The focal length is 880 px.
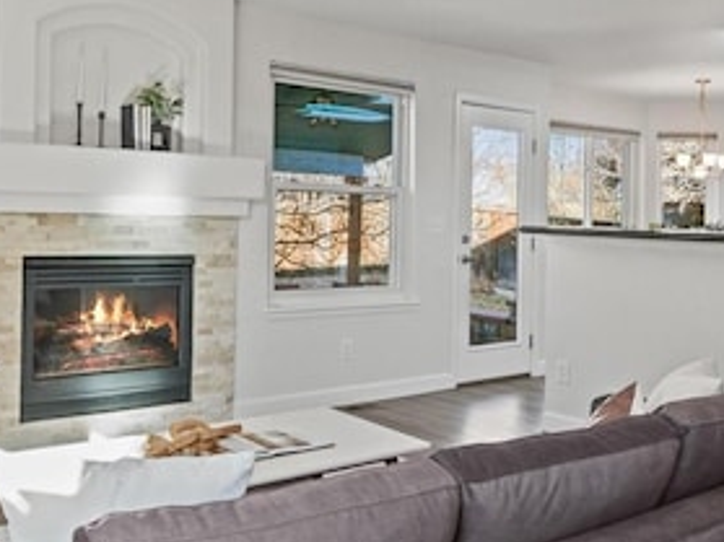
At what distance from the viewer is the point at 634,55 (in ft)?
20.7

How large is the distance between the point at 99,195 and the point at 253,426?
1598mm

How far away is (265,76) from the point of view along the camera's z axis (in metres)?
5.08

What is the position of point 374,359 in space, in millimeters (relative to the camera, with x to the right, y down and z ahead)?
(78, 558, 5727)

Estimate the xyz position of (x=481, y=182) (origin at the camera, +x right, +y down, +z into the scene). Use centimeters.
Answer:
(88, -66, 649)

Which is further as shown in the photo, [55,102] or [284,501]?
[55,102]

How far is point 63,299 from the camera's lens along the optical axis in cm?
439

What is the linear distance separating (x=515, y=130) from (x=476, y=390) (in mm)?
1994

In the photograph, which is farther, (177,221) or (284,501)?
(177,221)

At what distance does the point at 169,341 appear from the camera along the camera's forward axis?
4.78 metres

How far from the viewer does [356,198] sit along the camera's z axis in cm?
576

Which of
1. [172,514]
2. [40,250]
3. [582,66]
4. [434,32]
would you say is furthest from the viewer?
[582,66]

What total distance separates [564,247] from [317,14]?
2000 mm

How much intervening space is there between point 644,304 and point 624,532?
10.0 ft

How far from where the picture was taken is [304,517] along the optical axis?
1.32 meters

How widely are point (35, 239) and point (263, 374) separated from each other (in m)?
1.57

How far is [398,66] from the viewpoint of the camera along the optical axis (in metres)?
5.76

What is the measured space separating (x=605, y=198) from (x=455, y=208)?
2.70 meters

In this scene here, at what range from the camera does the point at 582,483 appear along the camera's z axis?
1.67 m

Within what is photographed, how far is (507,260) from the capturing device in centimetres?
674

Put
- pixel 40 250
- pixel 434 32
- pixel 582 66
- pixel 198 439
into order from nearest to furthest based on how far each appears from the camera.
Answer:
pixel 198 439
pixel 40 250
pixel 434 32
pixel 582 66

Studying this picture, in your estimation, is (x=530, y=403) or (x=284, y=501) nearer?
(x=284, y=501)

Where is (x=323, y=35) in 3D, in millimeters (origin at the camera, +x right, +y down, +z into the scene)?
(-244, -1467, 5330)
